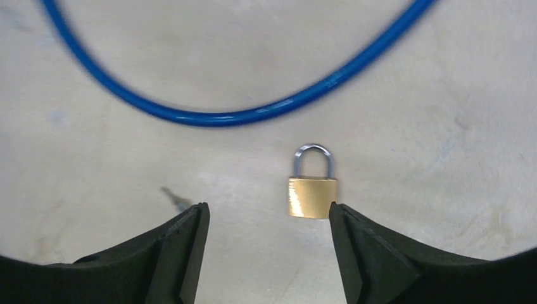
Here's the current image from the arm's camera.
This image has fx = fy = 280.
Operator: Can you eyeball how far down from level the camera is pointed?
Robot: Approx. 75 degrees
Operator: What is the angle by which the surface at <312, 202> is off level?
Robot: Approx. 10 degrees
